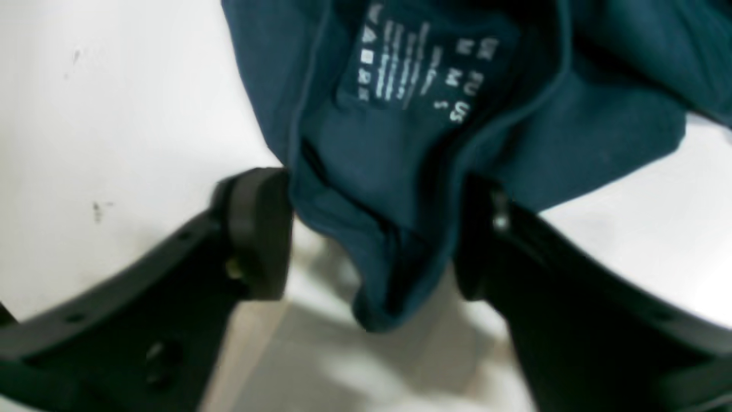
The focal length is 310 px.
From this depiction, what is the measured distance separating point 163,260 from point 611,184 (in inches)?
5.34

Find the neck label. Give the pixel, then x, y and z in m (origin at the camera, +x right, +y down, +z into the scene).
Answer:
(418, 63), at (0.019, -0.053, 0.116)

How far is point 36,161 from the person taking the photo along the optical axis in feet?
0.748

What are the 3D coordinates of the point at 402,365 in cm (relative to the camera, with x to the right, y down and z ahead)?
(1.5, 6.5, 12.8)

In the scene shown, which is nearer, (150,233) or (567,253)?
(567,253)

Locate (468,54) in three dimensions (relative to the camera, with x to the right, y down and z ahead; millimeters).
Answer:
(37, -55, 112)

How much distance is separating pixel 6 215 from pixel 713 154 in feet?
1.352

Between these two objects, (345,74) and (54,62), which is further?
(54,62)

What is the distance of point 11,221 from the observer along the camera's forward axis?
23.1 centimetres

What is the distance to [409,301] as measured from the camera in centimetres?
9.7

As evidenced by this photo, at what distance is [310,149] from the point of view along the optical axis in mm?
120

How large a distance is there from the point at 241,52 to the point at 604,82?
0.444ft

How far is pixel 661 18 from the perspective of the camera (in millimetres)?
95

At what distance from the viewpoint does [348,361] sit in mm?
135

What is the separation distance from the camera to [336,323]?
0.456 feet

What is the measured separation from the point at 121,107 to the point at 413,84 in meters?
0.199

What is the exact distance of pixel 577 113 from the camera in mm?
96

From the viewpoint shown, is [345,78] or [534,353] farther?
[345,78]
